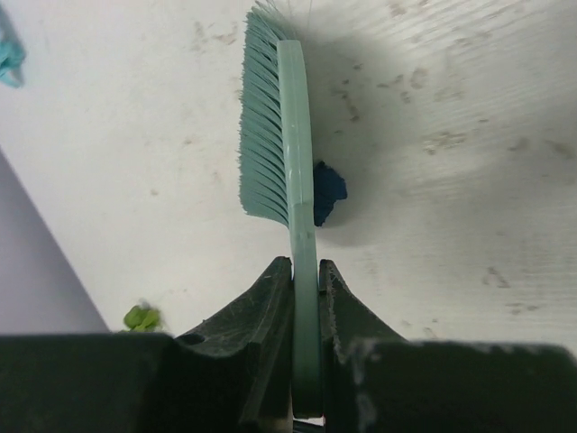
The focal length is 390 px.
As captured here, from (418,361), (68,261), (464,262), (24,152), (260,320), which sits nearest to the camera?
(418,361)

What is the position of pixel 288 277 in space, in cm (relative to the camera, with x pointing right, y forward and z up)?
(0.0, 11.7, -1.8)

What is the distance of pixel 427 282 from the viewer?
22.3cm

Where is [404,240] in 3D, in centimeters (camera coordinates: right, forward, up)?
(6.7, 22.0, -1.4)

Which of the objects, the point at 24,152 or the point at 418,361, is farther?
the point at 24,152

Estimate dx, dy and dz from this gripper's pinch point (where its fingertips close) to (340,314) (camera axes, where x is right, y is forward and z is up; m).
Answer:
(0.004, -0.061, -0.003)

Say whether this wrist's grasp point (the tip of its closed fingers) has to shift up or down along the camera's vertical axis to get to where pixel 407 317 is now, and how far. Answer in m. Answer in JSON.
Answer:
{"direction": "down", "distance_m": 0.046}

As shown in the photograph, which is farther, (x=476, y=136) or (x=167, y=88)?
(x=167, y=88)

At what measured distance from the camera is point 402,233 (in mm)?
219

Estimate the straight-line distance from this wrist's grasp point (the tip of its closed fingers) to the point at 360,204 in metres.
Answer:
0.089

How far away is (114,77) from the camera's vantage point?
0.983 ft

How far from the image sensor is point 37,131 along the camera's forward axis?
1.304ft

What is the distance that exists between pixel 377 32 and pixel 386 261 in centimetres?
12.6

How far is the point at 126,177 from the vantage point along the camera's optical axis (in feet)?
1.140

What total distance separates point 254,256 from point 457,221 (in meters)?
0.155

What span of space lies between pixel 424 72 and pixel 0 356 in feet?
0.606

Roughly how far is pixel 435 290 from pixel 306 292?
0.139 meters

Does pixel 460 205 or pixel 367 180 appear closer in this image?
pixel 460 205

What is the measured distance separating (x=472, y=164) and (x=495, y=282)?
67mm

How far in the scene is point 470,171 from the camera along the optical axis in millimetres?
183

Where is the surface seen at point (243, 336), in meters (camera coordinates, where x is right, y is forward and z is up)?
(-0.008, 0.075, -0.023)

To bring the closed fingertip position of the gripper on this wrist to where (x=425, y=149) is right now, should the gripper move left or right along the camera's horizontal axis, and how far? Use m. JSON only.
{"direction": "right", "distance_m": 0.061}

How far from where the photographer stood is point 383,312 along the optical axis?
0.824 ft

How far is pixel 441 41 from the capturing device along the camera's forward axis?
0.168 m

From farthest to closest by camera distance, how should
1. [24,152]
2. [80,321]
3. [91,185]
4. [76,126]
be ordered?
1. [80,321]
2. [24,152]
3. [91,185]
4. [76,126]

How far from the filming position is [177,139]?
0.953ft

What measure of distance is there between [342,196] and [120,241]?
265 mm
